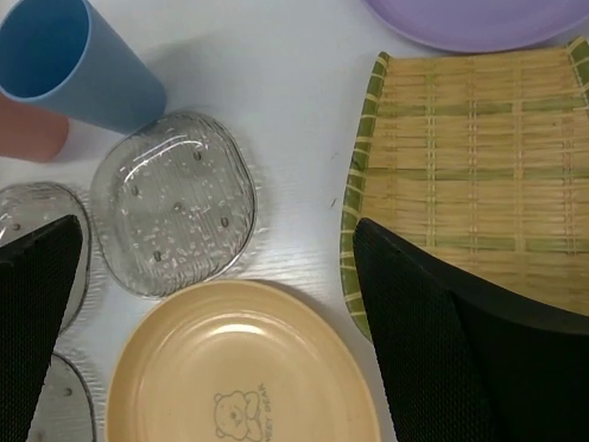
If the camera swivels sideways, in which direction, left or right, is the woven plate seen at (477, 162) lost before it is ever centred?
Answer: left
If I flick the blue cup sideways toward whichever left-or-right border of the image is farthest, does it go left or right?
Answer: right
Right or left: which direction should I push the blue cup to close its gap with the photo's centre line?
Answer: right
